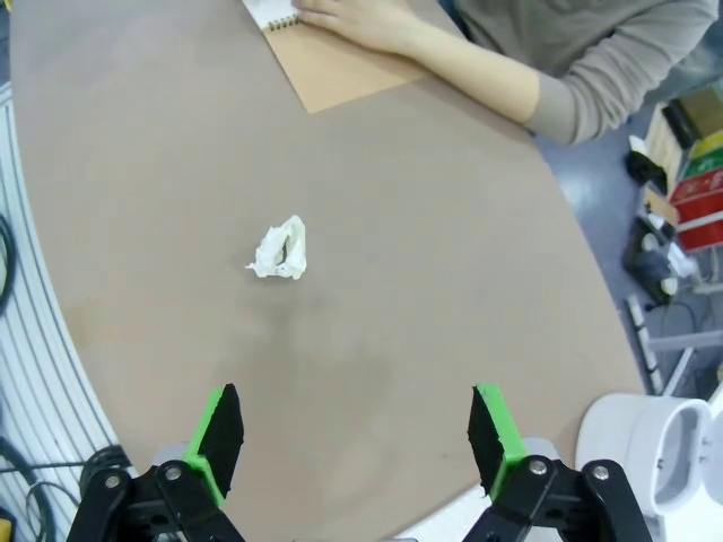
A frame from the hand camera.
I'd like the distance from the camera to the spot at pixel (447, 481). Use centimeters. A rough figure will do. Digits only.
41
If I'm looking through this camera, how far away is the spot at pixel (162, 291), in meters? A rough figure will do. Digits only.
0.37
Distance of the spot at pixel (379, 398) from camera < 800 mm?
Yes.
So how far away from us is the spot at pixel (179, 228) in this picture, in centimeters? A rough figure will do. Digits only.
38
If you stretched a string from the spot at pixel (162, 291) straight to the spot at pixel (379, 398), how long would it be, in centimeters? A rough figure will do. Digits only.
24
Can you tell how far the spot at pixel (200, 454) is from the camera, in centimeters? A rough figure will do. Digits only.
10
